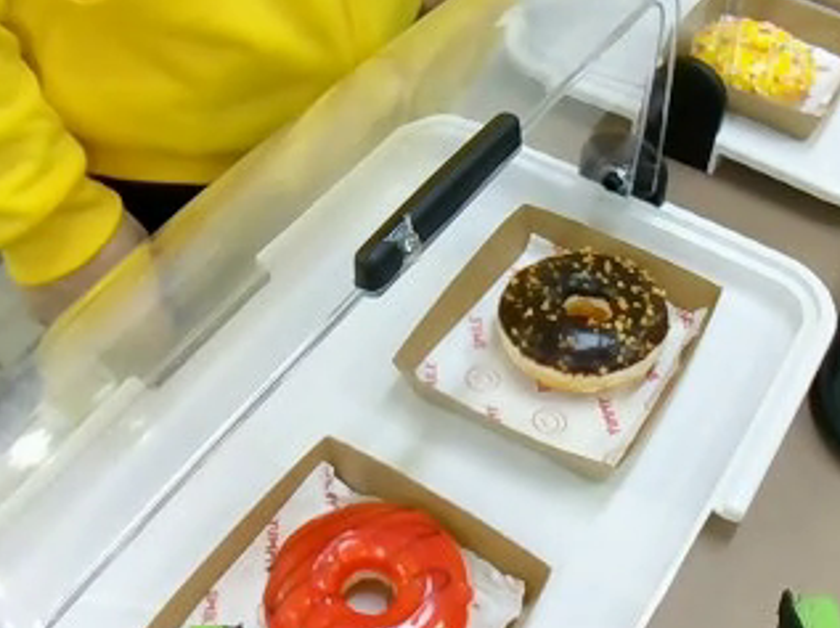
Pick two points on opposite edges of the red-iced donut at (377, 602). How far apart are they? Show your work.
True size ≈ 9.0 cm
Endpoints: (263, 602), (470, 602)
Size in pixels = 470 − 263 = 207 px
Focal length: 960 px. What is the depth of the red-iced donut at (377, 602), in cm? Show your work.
Depth = focal length × true size / size in pixels = 960 × 9.0 / 207 = 41.7 cm
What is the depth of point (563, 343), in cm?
50.5
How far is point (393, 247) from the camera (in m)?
0.30
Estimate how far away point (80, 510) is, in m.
0.47
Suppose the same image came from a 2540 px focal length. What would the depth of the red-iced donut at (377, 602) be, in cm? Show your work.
Depth = focal length × true size / size in pixels = 2540 × 9.0 / 207 = 110.4 cm
